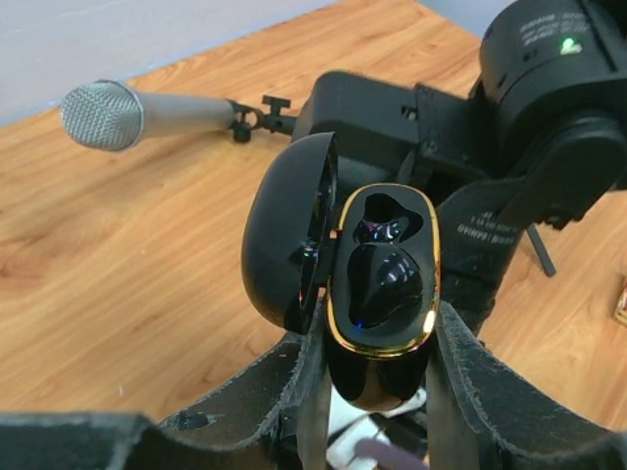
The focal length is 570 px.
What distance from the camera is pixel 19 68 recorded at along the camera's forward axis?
0.557 meters

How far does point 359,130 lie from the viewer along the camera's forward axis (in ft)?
0.746

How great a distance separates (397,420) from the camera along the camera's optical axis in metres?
0.264

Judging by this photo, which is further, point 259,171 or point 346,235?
point 259,171

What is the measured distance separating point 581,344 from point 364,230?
1.452 feet

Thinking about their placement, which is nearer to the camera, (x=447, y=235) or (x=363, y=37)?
(x=447, y=235)

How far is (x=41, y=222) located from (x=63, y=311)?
0.095 meters

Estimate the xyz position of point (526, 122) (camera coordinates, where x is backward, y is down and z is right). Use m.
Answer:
(-0.200, -0.041, 0.078)

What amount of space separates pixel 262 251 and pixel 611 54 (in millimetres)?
160

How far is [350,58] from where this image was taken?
29.00 inches

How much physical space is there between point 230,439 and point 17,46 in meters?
0.570

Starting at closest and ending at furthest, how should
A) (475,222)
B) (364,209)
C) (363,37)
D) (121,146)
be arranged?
(364,209)
(475,222)
(121,146)
(363,37)

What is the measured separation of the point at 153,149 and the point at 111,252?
13.2 centimetres

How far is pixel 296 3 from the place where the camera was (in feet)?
2.531

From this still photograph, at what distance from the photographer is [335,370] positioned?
0.116m

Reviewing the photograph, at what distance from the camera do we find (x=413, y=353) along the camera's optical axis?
11.1 cm

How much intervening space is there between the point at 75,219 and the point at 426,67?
1.563ft

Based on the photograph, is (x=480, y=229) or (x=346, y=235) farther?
(x=480, y=229)

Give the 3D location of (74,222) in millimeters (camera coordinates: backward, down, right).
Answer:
(-511, -10, -201)

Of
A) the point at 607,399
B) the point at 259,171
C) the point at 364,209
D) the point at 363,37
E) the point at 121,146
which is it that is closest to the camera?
the point at 364,209

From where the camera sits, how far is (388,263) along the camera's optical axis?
0.110 metres

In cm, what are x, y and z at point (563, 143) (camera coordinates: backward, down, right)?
(-19.1, -3.2, 8.8)

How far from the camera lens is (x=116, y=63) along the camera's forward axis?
62.7 centimetres
